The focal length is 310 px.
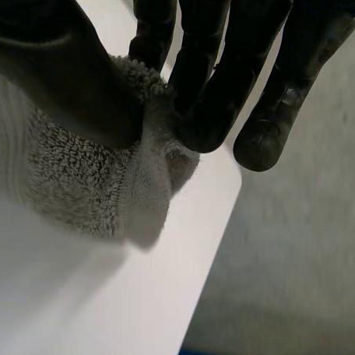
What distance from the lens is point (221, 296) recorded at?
0.886m

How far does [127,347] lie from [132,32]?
1.642 ft

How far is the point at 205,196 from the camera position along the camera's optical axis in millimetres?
519

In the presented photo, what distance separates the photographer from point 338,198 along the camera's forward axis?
63.4 cm

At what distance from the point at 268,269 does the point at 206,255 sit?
0.368 meters

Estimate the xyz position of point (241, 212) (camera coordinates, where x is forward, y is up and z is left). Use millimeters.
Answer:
(723, -82, -148)

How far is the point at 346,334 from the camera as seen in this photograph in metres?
0.789

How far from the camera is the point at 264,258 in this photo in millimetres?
769

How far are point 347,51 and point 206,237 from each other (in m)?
0.382

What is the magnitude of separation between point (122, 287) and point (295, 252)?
1.686 feet

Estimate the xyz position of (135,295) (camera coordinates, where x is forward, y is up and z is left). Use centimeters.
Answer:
(35.7, -13.8, 4.9)

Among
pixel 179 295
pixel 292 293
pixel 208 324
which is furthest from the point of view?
pixel 208 324

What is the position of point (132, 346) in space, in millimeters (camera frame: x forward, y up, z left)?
(337, -187, 50)

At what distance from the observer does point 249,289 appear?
836 millimetres

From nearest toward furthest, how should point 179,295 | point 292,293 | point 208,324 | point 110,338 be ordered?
point 110,338 → point 179,295 → point 292,293 → point 208,324

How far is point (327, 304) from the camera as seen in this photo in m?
0.769

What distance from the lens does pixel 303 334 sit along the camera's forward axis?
0.844m

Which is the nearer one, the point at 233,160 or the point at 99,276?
the point at 99,276

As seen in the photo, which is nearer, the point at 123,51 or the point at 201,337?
the point at 123,51

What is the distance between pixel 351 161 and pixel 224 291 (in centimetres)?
48.7

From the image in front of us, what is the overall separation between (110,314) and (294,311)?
0.651m

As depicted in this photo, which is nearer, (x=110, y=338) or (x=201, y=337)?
(x=110, y=338)

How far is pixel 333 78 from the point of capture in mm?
536
